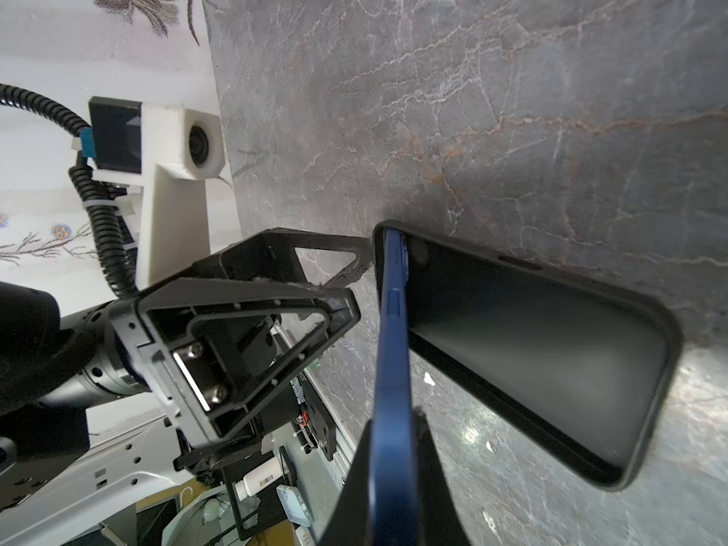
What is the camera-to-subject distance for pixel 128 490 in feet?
1.16

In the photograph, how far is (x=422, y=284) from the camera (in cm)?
17.6

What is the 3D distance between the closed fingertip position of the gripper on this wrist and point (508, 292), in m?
0.07

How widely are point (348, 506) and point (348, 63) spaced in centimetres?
21.3

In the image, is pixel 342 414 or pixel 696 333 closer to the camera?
pixel 696 333

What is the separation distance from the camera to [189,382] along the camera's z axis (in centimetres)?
13.7

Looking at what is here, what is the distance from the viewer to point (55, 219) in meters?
0.51

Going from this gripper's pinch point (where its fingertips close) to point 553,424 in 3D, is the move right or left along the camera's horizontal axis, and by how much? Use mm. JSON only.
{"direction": "right", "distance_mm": 74}

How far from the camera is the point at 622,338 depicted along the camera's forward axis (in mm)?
97

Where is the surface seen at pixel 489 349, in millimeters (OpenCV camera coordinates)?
(62, 35, 147)

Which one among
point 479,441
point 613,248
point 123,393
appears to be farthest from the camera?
point 123,393

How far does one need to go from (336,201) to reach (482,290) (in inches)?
5.87

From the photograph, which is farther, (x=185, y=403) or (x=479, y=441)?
(x=479, y=441)

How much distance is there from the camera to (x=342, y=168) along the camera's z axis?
23.1 cm

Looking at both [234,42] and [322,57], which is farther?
[234,42]

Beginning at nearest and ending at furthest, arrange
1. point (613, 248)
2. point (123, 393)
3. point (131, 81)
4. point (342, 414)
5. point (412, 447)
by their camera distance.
point (412, 447) < point (613, 248) < point (123, 393) < point (342, 414) < point (131, 81)

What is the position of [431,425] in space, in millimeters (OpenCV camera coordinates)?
(48, 98, 212)

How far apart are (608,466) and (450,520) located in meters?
0.10

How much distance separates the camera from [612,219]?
0.09 metres

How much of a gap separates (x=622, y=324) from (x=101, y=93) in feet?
2.16

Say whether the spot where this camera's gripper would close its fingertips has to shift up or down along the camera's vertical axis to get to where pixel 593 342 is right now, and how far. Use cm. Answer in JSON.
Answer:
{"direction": "up", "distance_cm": 2.3}

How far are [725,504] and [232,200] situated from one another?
0.66m

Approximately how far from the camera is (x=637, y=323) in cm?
9.2

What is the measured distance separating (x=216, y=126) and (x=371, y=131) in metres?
0.09

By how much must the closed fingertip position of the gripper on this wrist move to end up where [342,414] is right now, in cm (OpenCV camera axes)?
(-3.1, 10.7, 27.3)

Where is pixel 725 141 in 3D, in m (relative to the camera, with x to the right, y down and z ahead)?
(0.091, -0.031, 0.067)

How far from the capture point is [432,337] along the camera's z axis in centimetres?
18.1
